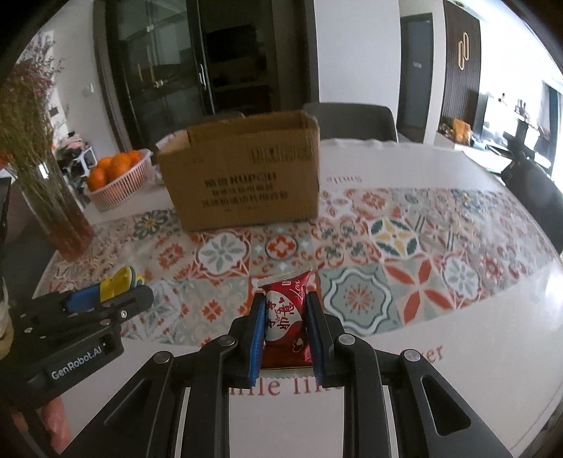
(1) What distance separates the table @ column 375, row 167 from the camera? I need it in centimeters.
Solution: Depth: 48.3 centimeters.
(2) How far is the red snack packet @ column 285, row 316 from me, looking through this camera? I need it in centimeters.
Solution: 10.4 centimeters, roughly.
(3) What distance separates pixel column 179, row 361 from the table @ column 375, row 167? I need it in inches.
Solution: Straight line: 21.5 inches.
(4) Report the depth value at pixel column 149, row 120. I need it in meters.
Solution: The camera is 1.247 meters from pixel column 149, row 120.
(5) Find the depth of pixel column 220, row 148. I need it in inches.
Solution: The depth is 9.9 inches.
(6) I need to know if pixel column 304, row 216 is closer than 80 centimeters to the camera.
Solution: yes
